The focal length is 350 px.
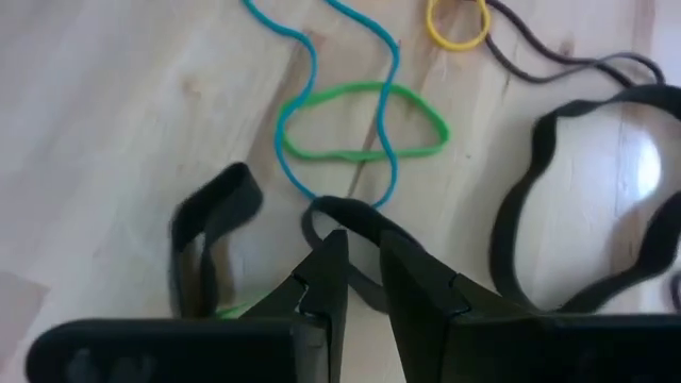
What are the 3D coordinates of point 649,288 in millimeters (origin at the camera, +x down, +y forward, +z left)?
(44, 154, -139)

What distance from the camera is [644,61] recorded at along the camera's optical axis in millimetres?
183

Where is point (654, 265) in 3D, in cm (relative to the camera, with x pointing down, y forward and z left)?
(3.3, 15.2, -14.0)

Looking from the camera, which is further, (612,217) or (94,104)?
(612,217)

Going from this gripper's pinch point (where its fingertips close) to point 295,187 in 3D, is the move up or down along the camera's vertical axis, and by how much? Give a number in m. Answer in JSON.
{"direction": "up", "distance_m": 0.019}

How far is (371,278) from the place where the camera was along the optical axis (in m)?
0.135

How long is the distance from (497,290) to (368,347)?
0.058 m

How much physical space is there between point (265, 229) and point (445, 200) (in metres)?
0.076

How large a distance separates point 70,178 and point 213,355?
0.130 metres

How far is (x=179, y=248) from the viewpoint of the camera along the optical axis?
0.118m

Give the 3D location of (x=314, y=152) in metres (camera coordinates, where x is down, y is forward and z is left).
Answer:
(-0.016, 0.145, 0.010)

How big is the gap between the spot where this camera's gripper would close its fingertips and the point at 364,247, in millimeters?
29

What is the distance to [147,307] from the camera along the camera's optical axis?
4.82 inches

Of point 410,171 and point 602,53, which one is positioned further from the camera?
point 602,53

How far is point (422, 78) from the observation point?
16.1 cm

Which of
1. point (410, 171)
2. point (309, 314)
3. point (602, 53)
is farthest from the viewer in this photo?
point (602, 53)

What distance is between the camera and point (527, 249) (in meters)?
0.149

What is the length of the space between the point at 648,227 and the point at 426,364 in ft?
0.521

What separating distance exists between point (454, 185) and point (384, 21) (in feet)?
0.277

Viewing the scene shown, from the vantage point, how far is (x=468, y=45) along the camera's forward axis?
168 mm

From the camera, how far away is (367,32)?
16.2cm

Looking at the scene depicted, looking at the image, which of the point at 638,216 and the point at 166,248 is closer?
the point at 166,248

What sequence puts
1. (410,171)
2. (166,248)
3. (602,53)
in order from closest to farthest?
1. (166,248)
2. (410,171)
3. (602,53)

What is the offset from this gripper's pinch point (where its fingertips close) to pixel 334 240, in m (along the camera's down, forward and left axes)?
(-0.004, -0.012, 0.012)

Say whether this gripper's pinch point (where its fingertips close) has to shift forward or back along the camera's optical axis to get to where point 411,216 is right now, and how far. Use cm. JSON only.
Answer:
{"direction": "forward", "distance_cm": 3.6}

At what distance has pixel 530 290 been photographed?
145 millimetres

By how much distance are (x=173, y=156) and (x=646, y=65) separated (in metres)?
0.240
